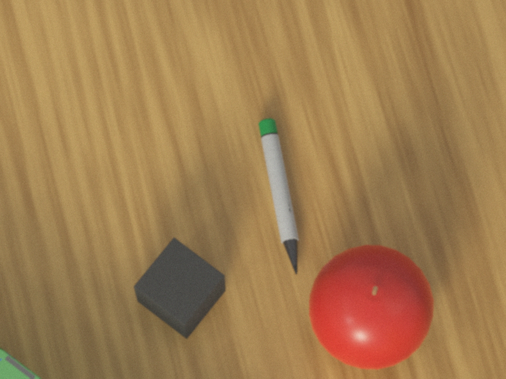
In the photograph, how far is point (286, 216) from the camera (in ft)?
3.59

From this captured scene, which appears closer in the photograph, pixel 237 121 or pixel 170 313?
pixel 170 313

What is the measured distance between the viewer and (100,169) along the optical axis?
3.657 feet

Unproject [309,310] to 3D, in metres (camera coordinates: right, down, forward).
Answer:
(0.031, 0.067, 1.051)

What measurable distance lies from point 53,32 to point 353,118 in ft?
0.61

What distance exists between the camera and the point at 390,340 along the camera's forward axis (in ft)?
3.37

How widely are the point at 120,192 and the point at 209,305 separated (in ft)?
0.29

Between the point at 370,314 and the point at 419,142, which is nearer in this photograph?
the point at 370,314

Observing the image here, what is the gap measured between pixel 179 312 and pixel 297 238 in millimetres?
88

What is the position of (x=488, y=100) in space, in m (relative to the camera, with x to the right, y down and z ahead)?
(0.140, -0.053, 1.126)

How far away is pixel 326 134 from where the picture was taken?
1.12 metres

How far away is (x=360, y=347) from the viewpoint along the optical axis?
3.379 feet

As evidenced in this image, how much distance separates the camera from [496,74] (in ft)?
3.71

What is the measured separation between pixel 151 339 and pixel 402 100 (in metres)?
0.21

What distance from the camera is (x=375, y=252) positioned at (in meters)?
1.04

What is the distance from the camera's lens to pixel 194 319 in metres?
1.07

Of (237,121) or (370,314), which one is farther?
(237,121)

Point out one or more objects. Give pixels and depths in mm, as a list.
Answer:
- pen (279,189): 1100 mm
